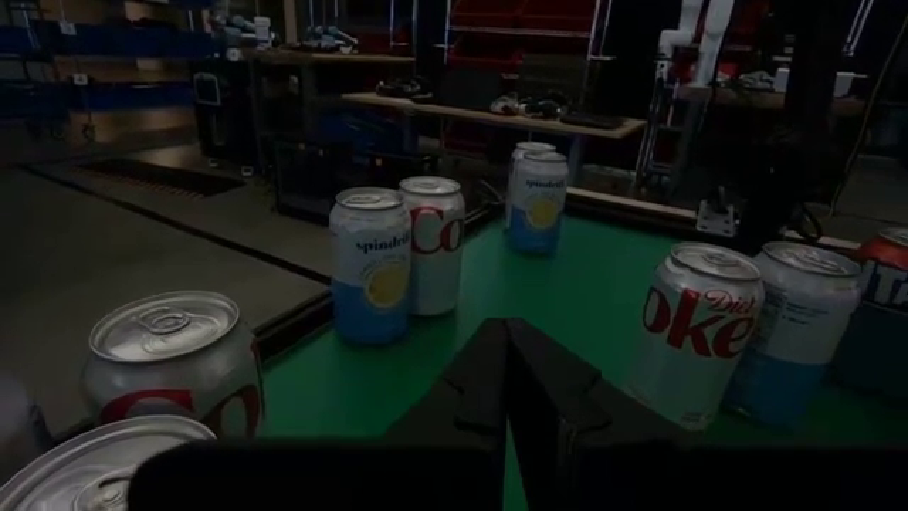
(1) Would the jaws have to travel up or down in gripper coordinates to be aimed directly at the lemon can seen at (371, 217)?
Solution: In gripper coordinates, the vertical direction toward the lemon can seen at (371, 217) is down.
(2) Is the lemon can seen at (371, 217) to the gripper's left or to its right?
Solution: left
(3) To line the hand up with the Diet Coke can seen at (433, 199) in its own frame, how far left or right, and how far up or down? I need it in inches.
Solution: The alignment correction needed for the Diet Coke can seen at (433, 199) in the gripper frame is 1.2 in to the left and 1.1 in down.
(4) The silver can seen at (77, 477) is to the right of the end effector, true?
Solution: no
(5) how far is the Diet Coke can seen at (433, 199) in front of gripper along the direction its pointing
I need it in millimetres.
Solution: 287 mm forward.
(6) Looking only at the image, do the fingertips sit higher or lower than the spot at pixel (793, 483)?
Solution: In the image, the fingertips appear higher than the spot at pixel (793, 483).
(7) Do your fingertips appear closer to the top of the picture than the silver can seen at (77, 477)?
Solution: Yes.
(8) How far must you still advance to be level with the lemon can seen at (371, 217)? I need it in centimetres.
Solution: Something like 23.6 cm.
